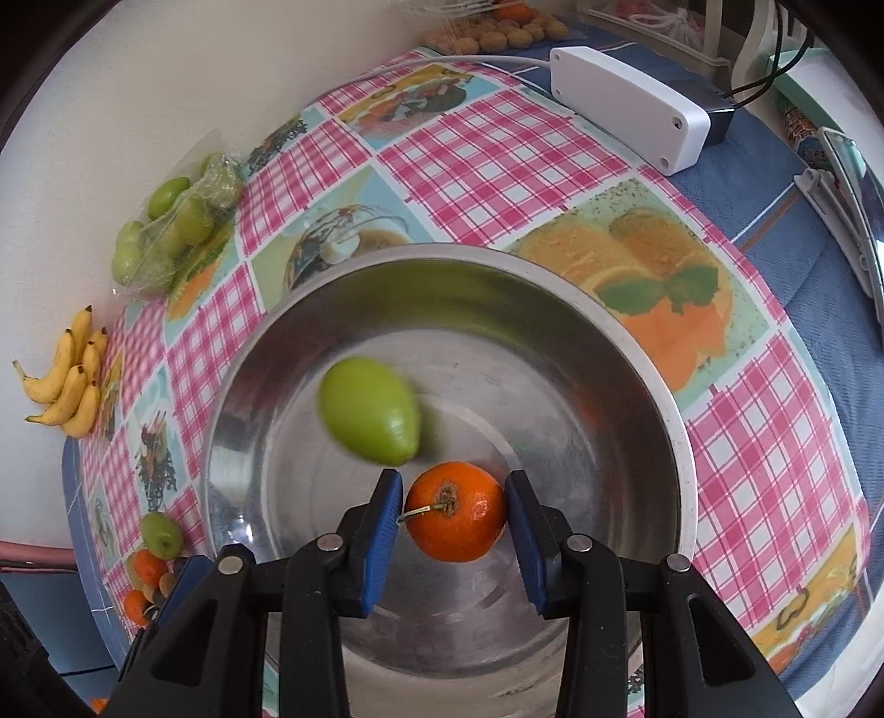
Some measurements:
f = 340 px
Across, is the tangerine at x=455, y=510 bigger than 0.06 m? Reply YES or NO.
NO
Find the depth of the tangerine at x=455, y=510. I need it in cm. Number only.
10.4
